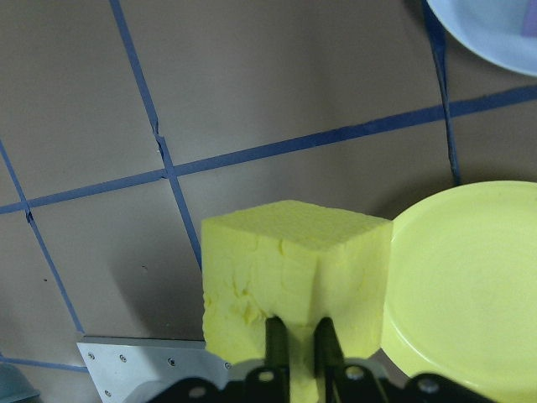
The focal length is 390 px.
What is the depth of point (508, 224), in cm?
26.3
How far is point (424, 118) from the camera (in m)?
0.267
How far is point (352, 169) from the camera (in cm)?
29.9
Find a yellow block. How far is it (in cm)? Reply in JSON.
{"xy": [294, 269], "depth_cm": 14.5}
